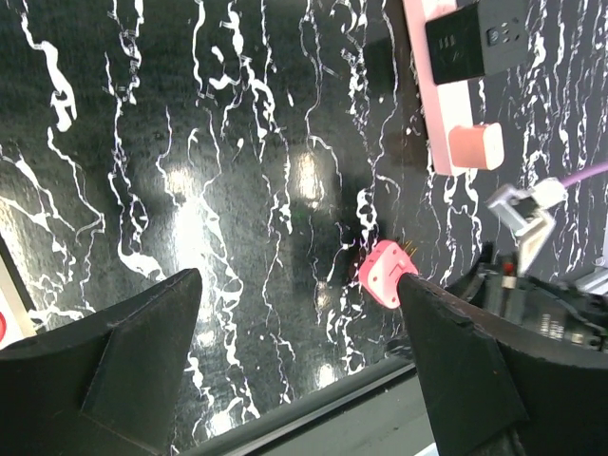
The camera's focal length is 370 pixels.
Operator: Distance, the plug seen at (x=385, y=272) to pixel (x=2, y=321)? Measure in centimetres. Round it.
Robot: 32 centimetres
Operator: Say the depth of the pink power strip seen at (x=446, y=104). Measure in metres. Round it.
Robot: 0.38 metres
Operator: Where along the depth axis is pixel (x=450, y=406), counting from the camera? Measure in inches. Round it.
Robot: 4 inches
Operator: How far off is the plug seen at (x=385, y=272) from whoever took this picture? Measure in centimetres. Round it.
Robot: 39 centimetres
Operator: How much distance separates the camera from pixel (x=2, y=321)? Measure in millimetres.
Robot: 231 millimetres
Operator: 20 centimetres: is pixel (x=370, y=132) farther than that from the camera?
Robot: yes
